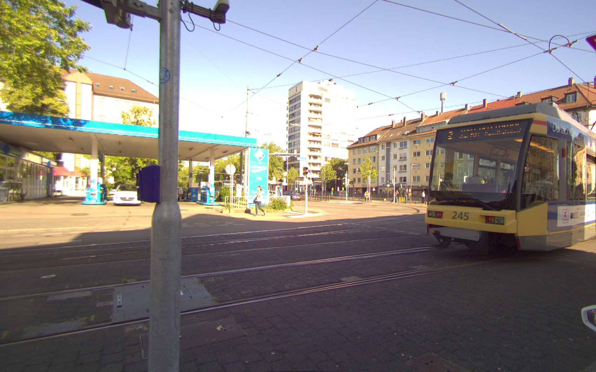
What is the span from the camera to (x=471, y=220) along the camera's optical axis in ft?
19.6

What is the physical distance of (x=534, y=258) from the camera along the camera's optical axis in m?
6.31

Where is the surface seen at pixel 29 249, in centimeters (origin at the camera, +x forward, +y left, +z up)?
(640, 568, -123)

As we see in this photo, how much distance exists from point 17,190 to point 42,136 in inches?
162

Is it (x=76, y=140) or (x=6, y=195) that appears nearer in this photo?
(x=6, y=195)

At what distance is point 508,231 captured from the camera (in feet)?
18.8

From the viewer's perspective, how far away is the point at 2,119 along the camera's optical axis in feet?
54.9

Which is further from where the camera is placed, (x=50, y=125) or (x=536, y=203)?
(x=50, y=125)

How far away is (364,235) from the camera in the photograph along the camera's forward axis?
9.07 m

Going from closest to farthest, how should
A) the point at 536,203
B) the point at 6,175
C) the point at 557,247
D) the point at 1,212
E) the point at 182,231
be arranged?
the point at 536,203 → the point at 557,247 → the point at 182,231 → the point at 1,212 → the point at 6,175

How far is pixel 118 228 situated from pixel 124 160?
44721mm

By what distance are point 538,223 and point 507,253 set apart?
96 cm

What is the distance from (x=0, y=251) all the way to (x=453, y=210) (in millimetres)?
9076

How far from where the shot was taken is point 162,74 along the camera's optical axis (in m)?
1.60

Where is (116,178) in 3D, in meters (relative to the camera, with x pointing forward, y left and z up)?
(47.61, 28.56, 1.51)

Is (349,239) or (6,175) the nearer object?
(349,239)

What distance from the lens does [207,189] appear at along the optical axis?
25.7 meters

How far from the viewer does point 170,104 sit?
68.5 inches

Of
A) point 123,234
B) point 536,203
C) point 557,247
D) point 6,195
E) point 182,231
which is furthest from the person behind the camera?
point 6,195

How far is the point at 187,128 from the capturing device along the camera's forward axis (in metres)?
21.6

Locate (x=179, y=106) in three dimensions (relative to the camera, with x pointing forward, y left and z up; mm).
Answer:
(1646, 650, 424)

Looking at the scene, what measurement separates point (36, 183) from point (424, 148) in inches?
1481

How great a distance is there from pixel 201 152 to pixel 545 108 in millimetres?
29090
